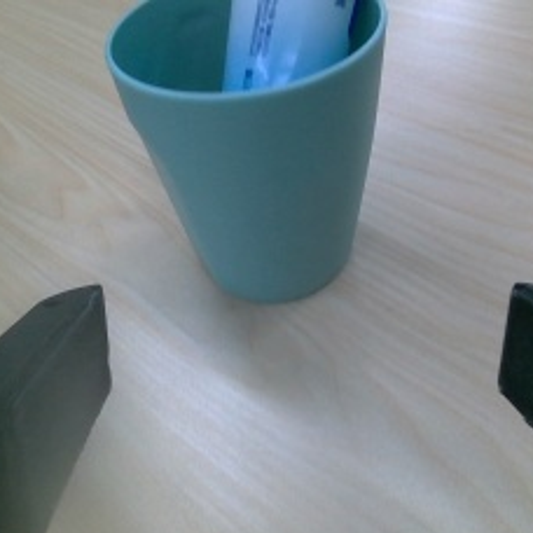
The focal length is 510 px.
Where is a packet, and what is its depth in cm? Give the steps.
Position in the image: (291, 36)
Opposite edges: (227, 45), (349, 45)
Size in the image = 349 - 227 = 122 px
True size ≈ 3.8 cm
Distance = focal length · true size / size in the image = 510 · 3.8 / 122 = 15.9 cm
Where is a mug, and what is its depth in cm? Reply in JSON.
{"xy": [262, 153], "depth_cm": 14.3}
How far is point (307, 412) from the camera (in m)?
0.180
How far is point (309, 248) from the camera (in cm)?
18.6
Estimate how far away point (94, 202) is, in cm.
26.6
